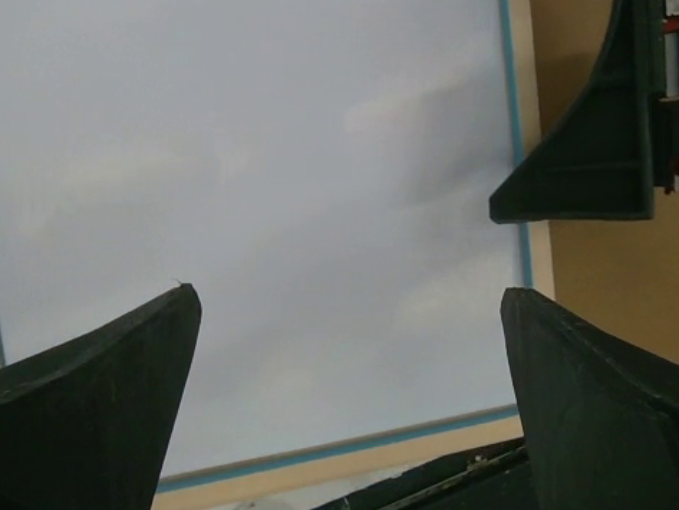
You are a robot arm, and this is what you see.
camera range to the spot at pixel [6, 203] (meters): 0.306
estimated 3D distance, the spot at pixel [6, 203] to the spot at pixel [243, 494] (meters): 0.211
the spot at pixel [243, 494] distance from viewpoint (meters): 0.345
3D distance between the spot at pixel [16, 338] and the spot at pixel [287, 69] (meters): 0.210
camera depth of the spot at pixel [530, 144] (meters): 0.359
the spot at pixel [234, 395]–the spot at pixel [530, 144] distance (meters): 0.243
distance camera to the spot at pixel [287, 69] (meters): 0.328
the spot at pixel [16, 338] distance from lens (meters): 0.313
